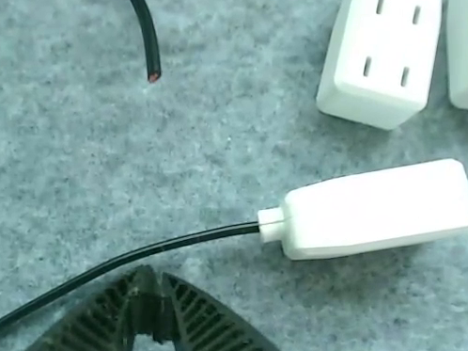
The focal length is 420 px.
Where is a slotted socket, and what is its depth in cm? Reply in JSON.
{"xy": [382, 45], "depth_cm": 13.2}
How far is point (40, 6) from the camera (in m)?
0.158
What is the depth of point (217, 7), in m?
0.157
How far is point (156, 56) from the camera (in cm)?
13.8
